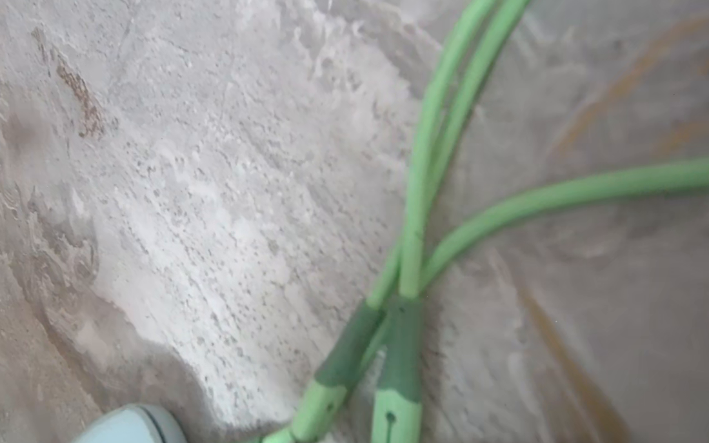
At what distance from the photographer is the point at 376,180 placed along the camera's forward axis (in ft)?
0.327

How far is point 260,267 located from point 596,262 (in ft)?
0.246

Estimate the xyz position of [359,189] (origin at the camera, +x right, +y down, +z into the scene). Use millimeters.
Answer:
(0, -6, 102)

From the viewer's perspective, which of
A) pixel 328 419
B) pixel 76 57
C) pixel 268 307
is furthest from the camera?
pixel 76 57

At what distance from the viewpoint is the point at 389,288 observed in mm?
93

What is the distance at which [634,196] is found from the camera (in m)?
0.076

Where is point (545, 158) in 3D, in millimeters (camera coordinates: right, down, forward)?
(30, -9, 83)

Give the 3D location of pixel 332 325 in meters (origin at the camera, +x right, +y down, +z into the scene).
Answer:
(-0.006, 0.024, 0.104)

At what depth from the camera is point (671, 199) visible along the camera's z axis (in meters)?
0.074

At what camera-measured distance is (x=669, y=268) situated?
7.4 centimetres

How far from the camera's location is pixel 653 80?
76mm

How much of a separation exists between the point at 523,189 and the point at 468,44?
2.7 centimetres

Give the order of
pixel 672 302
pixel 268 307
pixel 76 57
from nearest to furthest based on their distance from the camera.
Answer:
pixel 672 302 → pixel 268 307 → pixel 76 57

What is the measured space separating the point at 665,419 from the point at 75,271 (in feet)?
0.707

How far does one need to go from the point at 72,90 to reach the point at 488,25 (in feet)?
0.644

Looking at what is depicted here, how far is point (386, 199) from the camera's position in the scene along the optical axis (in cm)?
9.8

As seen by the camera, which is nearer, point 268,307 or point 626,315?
point 626,315

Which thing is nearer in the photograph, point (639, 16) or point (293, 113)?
point (639, 16)

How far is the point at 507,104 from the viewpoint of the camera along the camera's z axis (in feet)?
0.284

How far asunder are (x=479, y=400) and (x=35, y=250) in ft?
0.827

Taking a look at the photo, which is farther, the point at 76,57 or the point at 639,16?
the point at 76,57

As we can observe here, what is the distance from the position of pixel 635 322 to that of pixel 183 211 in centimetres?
11.9

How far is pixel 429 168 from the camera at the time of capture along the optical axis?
0.091m
